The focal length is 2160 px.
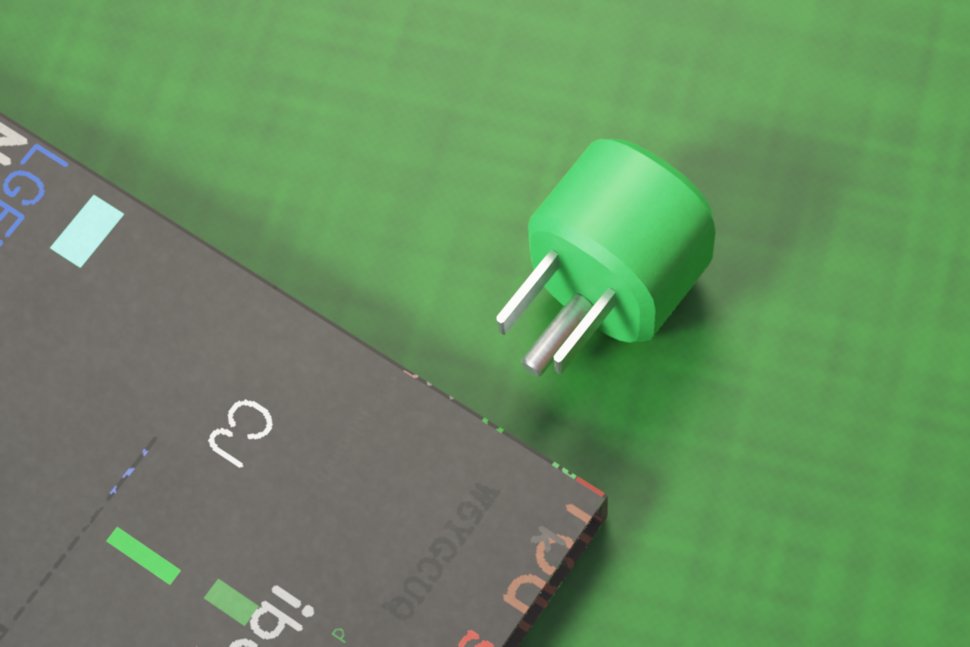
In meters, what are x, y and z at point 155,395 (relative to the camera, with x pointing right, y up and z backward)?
(-0.060, -0.013, -0.395)

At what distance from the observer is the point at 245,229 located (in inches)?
16.63

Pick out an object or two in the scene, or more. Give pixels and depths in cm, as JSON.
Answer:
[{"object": "charger", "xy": [612, 251], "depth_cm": 37.8}]

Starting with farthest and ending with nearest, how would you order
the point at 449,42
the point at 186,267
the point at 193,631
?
1. the point at 449,42
2. the point at 186,267
3. the point at 193,631

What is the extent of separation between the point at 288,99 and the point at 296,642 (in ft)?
0.38

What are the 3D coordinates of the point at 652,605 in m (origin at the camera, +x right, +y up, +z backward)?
(0.030, -0.051, -0.389)

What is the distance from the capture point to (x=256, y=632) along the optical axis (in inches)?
14.83

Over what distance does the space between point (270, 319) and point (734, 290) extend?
88 mm

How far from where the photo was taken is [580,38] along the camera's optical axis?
1.428 ft

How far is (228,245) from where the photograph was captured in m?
0.42

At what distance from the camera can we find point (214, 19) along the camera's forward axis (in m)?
0.44

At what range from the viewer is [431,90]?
0.43 metres

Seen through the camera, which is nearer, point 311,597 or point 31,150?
point 311,597

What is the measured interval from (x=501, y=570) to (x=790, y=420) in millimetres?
64

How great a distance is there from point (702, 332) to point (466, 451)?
0.05 metres

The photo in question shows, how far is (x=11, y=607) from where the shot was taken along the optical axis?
1.249ft

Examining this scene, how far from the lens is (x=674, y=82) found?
43.0 centimetres

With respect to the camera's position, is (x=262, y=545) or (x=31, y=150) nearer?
(x=262, y=545)
